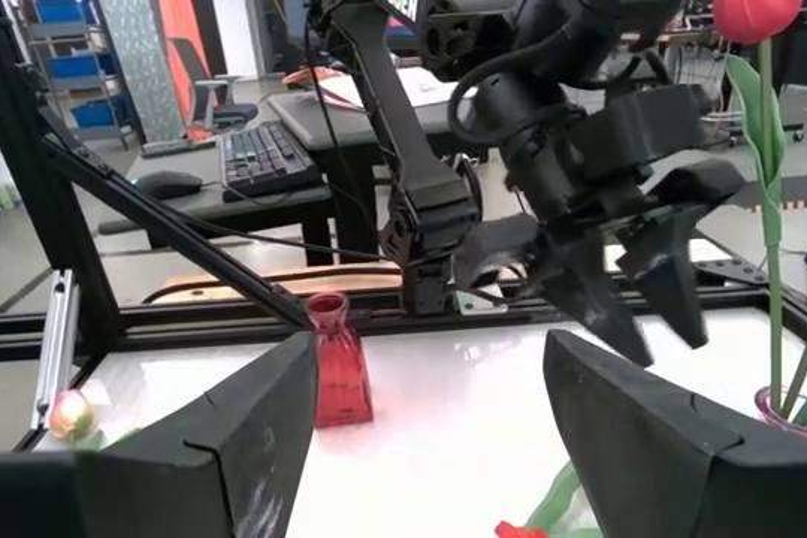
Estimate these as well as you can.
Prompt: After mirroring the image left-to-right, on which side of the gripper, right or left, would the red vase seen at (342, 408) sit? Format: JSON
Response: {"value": "right"}

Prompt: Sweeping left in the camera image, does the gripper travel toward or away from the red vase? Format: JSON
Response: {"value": "toward"}

